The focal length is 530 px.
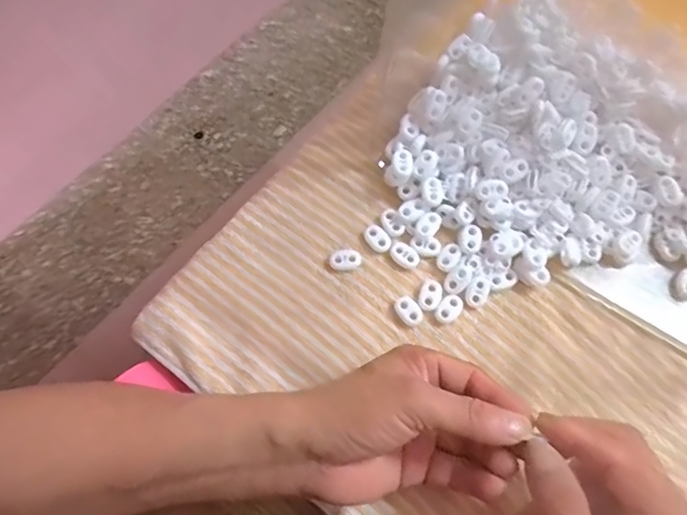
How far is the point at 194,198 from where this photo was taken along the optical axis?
3.054 feet

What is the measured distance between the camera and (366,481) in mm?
296

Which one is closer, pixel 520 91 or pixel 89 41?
pixel 520 91

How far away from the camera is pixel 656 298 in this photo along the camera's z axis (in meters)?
0.37

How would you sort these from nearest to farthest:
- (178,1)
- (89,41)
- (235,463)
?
(235,463)
(89,41)
(178,1)

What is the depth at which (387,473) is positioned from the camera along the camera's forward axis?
29.9cm

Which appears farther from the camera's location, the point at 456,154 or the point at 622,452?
the point at 456,154

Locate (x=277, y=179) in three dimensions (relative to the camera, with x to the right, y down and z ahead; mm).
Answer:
(-51, -59, 401)

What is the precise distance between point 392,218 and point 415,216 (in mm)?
18

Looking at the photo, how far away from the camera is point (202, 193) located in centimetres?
94.3

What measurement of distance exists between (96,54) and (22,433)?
26.73 inches

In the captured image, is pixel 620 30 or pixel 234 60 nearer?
pixel 620 30

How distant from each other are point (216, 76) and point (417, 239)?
86.4 cm

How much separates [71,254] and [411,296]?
29.36 inches

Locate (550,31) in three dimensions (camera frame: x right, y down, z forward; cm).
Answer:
(14.8, -16.2, 37.6)

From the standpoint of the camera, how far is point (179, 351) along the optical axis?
36.6cm

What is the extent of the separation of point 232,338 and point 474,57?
10.34 inches

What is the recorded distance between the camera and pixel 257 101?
3.507 feet

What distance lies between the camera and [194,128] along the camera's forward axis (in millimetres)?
1071

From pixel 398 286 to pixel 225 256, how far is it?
0.13 meters

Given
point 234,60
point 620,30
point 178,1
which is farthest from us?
point 234,60

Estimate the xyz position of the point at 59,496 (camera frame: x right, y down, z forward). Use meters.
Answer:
(-0.154, 0.129, 0.286)

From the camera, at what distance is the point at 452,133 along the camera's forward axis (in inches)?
15.35
